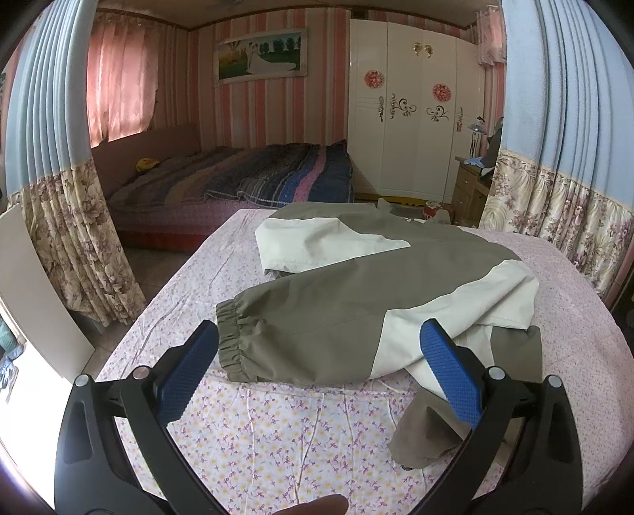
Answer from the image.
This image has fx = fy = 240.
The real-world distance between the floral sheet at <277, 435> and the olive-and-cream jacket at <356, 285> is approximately 0.20 m.
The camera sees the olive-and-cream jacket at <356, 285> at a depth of 0.31 m.
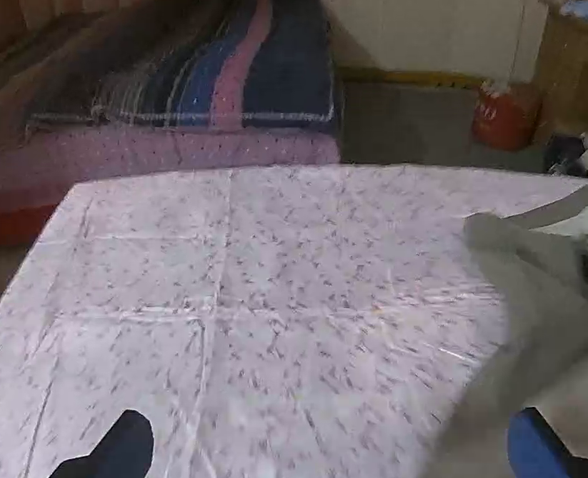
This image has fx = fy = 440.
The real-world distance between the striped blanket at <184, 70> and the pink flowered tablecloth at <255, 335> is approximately 1.16 m.
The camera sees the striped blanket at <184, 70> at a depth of 1.24 m.
